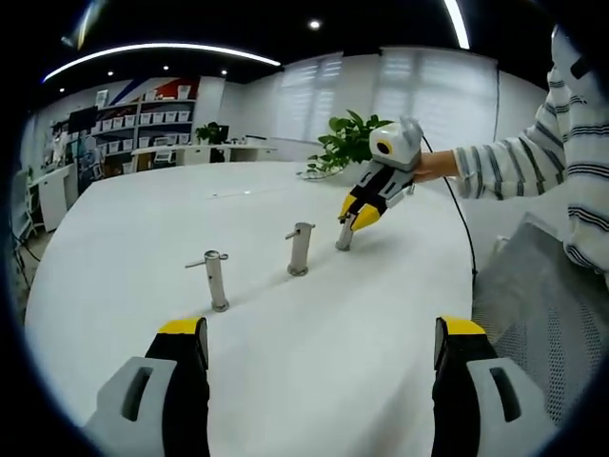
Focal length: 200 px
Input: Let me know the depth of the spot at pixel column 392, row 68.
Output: around 2014 mm
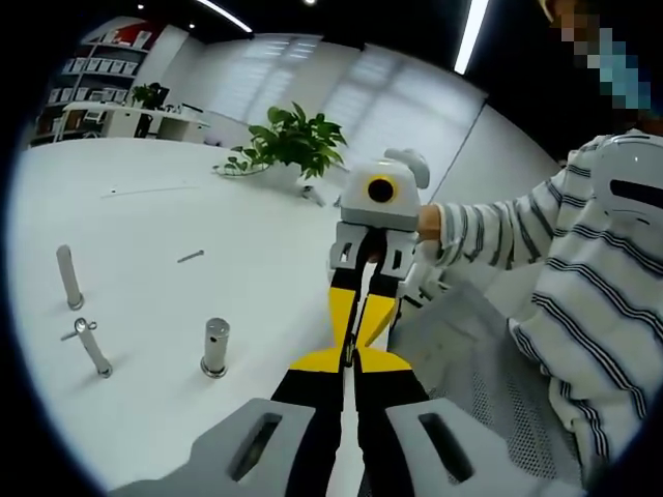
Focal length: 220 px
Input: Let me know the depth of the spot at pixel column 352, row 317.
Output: around 150 mm
